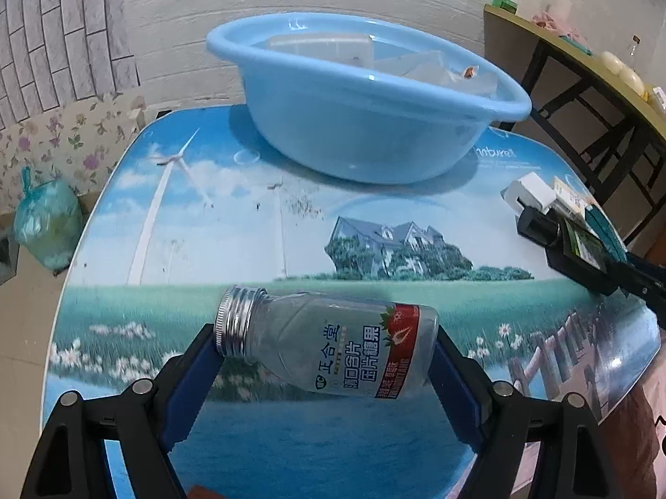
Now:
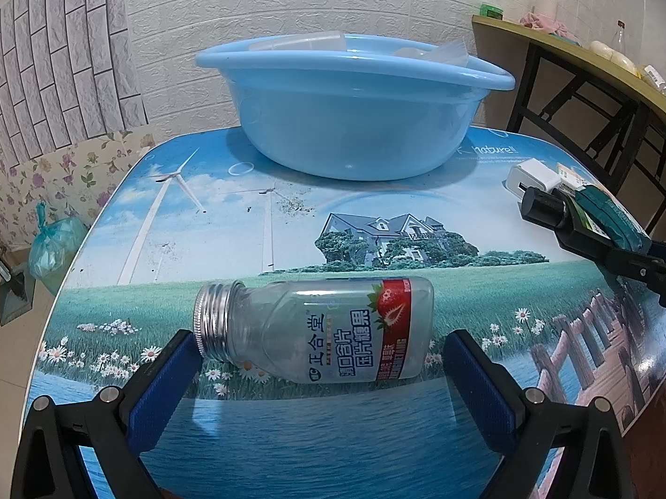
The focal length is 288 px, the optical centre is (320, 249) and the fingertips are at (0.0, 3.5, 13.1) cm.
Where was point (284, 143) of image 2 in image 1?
[295, 140]
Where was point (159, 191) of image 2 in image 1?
[161, 176]
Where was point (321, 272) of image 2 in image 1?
[331, 281]
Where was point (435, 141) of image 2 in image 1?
[442, 154]
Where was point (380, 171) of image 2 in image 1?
[387, 175]
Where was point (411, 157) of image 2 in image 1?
[417, 166]
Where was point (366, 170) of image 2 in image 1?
[374, 173]
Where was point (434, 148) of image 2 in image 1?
[441, 159]
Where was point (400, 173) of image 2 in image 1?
[406, 178]
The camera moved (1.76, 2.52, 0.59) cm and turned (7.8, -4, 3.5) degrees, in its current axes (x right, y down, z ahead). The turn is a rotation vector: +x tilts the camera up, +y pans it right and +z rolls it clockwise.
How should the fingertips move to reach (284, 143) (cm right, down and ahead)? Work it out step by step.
Match in image 1: (295, 140)
Lens distortion: small
With the camera's turn undone = (295, 140) rotated by (-7.8, 4, -3.5) degrees = (311, 184)
Disparity in y = 184 - 143 = 41 px
Pixels from centre = 184 - 249 = -65 px
Depth = (focal length × move down - pixels from centre × move ahead) / disparity = (288 × 2.52 - (-65) × 0.59) / 41 = (725.76 - (-38.35)) / 41 = 764.11 / 41 = 18.6 cm
Right of the camera ≈ -2.4 cm
Down from the camera ≈ -7.2 cm
From the fingertips = (right, down, depth) - fingertips = (-2.4, -7.2, 18.6) - (0.0, 3.5, 13.1) = (-2.4, -10.7, 5.5) cm
Would closing now pinch that exact spot? no
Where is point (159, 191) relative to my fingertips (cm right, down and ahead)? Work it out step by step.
Match in image 1: (161, 176)
Lens distortion: large, but it has little effect on this depth
With the camera's turn undone = (161, 176) rotated by (-7.8, 4, -3.5) degrees = (187, 227)
Disparity in y = 227 - 191 = 36 px
Pixels from centre = 227 - 249 = -22 px
Depth = (focal length × move down - pixels from centre × move ahead) / disparity = (288 × 2.52 - (-22) × 0.59) / 36 = (725.76 - (-12.98)) / 36 = 738.74 / 36 = 20.5 cm
Right of the camera ≈ -13.2 cm
Down from the camera ≈ -4.8 cm
From the fingertips = (right, down, depth) - fingertips = (-13.2, -4.8, 20.5) - (0.0, 3.5, 13.1) = (-13.2, -8.3, 7.4) cm
Would closing now pinch that exact spot? no
